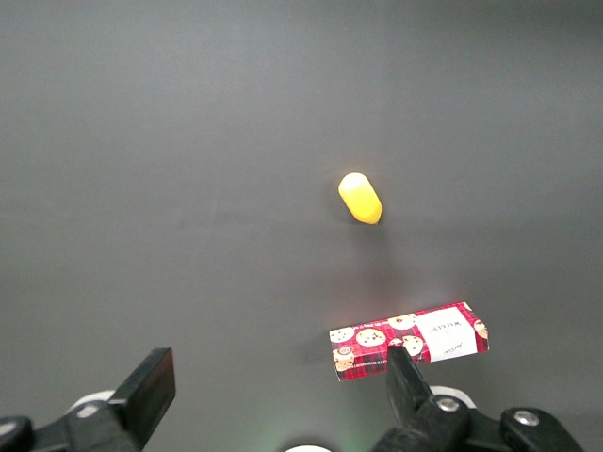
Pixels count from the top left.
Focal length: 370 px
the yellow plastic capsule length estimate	3.5 inches
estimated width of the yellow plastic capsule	1.8 inches
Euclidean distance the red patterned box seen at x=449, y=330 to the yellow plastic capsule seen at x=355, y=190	10.3 inches
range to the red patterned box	22.0 inches
